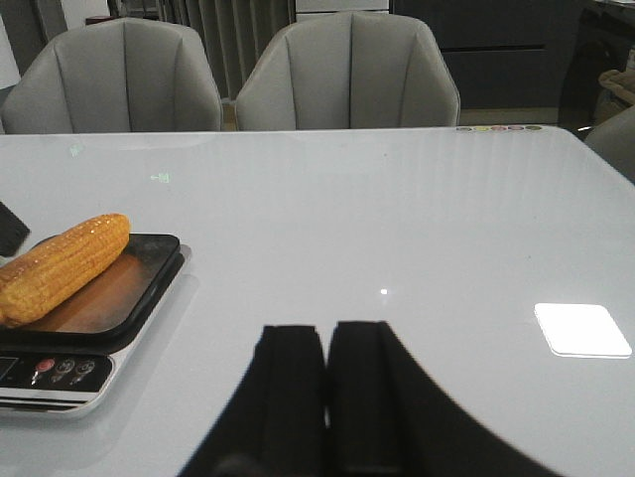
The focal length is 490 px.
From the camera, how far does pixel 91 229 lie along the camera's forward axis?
1.304 feet

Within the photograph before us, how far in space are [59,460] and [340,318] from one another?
21.5 cm

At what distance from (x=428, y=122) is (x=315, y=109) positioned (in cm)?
26.5

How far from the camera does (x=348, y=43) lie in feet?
3.668

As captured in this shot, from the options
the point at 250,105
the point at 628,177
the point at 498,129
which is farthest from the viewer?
the point at 250,105

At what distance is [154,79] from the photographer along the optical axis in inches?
45.13

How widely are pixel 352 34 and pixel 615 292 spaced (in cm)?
86.8

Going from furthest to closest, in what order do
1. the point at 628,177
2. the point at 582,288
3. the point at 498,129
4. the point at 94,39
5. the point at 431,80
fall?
the point at 94,39 → the point at 431,80 → the point at 498,129 → the point at 628,177 → the point at 582,288

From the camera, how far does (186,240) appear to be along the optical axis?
20.92 inches

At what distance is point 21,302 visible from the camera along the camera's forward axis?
33.5cm

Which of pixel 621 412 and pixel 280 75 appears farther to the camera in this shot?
pixel 280 75

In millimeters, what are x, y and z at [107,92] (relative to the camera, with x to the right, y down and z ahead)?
(-492, -318, 1170)

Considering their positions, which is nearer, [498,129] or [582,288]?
[582,288]

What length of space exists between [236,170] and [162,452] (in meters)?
0.470

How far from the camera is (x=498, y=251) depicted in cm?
48.3

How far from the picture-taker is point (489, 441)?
76mm

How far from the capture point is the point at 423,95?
102.4cm

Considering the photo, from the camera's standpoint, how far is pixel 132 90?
117.5 cm

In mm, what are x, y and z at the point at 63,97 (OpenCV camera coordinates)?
(-580, -298, 1140)

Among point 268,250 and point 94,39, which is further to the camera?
point 94,39

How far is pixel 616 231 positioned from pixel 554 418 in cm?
28.1

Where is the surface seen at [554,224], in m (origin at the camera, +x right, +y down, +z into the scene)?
(0.256, -0.003, 0.526)

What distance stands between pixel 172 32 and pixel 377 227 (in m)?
0.842
